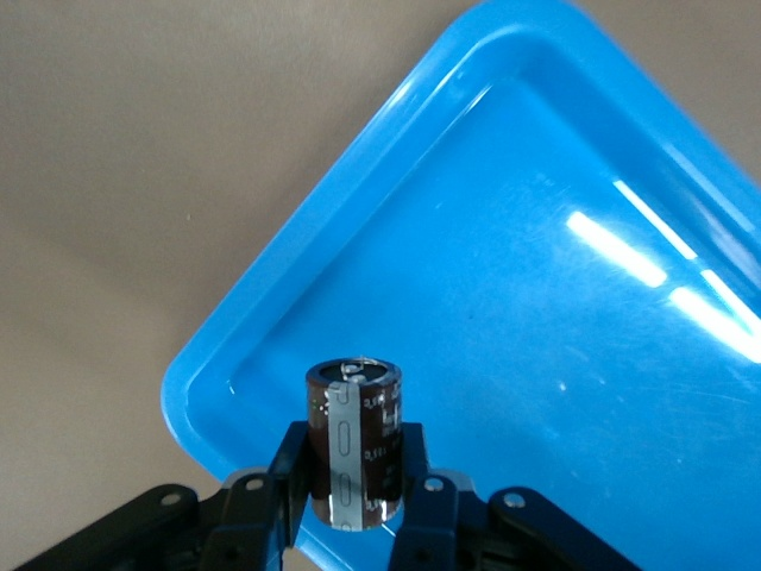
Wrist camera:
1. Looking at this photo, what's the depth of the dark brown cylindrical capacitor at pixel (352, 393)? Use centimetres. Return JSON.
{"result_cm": 13.1}
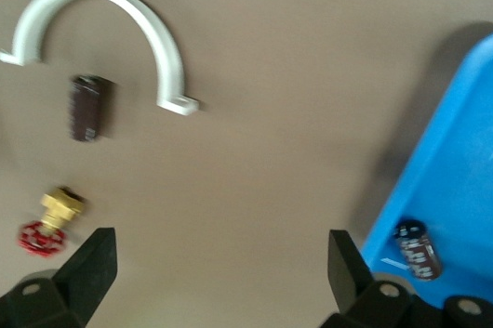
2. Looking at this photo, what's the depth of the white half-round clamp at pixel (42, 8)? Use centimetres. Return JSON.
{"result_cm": 32.8}
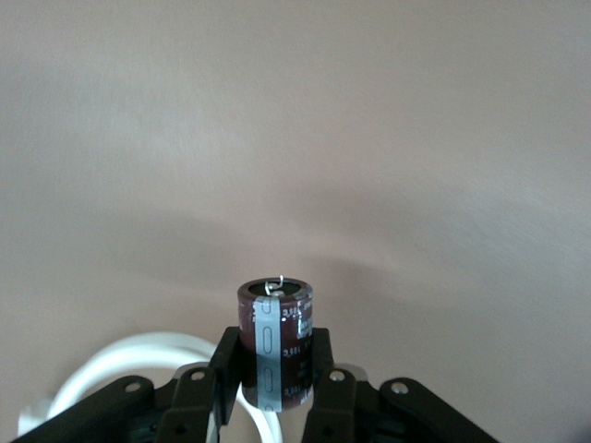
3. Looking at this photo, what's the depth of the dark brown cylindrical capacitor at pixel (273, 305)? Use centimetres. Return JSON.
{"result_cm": 13.1}
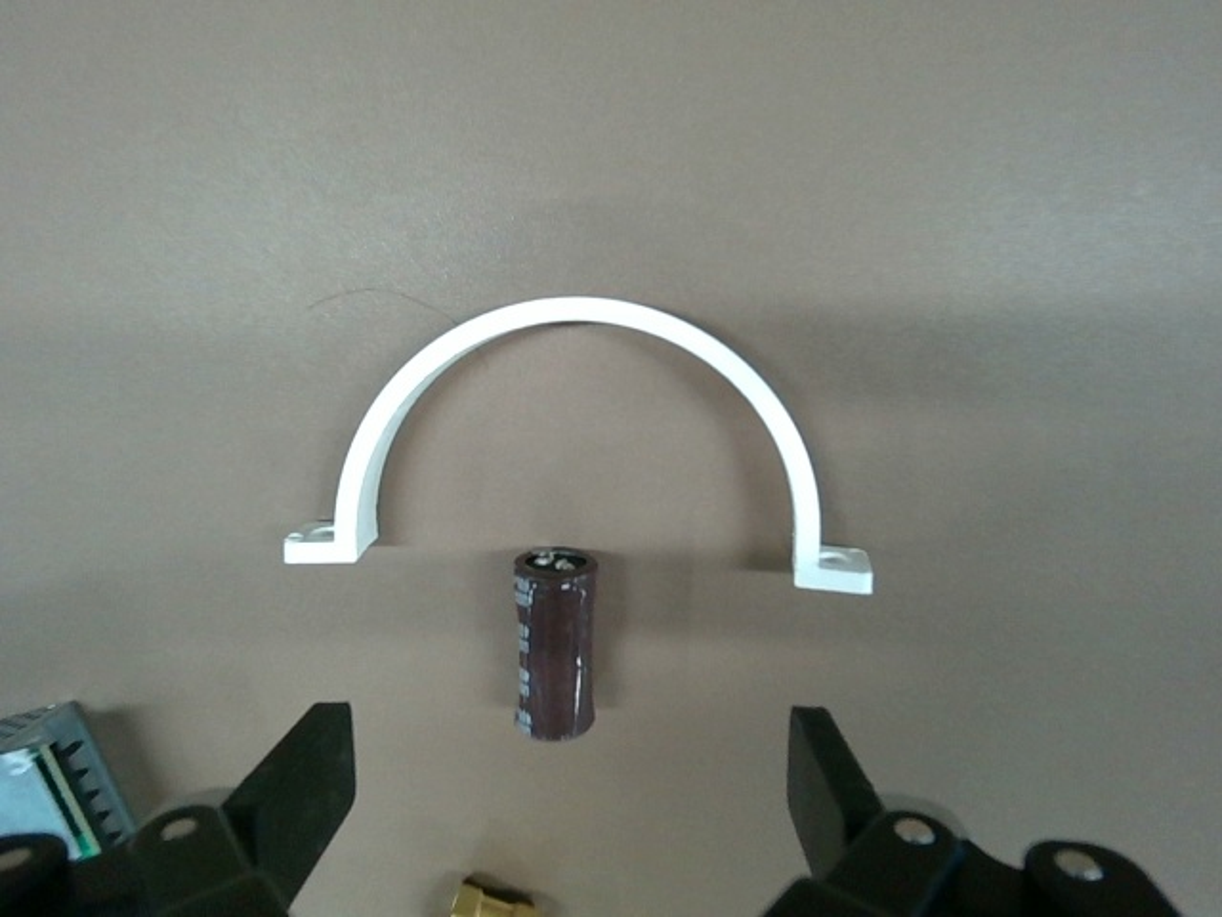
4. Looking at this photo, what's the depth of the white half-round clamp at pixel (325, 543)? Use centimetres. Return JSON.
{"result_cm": 24.6}
